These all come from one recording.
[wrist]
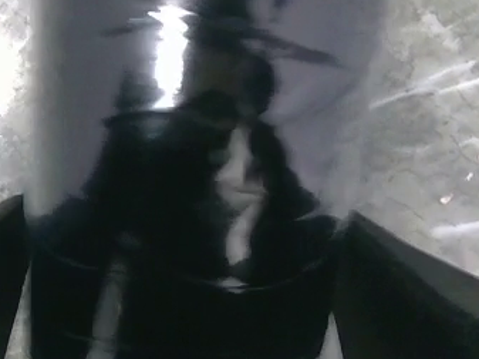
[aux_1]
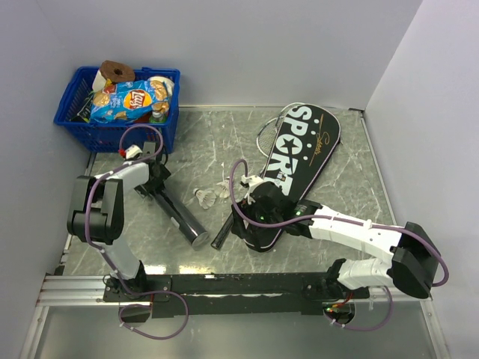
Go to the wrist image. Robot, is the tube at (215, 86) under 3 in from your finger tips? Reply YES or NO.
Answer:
YES.
